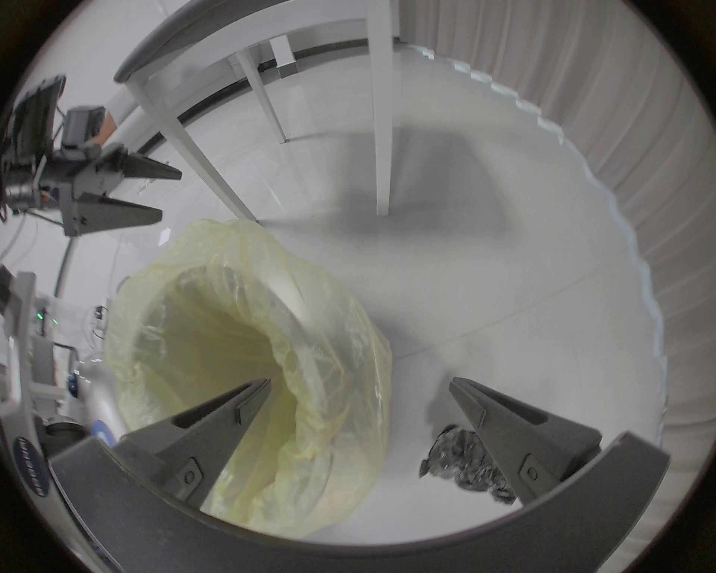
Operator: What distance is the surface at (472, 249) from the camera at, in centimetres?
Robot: 36.7 cm
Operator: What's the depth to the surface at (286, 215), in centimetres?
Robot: 44.6 cm
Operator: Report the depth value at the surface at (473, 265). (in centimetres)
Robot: 35.6 cm
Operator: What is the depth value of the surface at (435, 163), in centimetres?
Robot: 45.2 cm
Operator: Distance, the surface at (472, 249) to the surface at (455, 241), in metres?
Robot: 0.040 m
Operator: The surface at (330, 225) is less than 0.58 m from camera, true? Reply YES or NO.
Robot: YES
